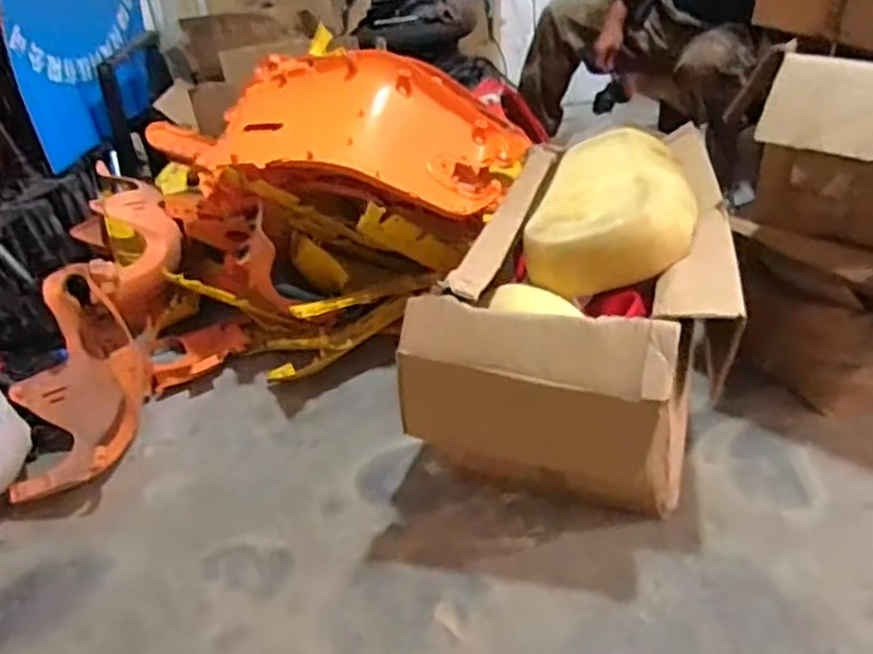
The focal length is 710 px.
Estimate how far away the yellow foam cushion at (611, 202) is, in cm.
119.3
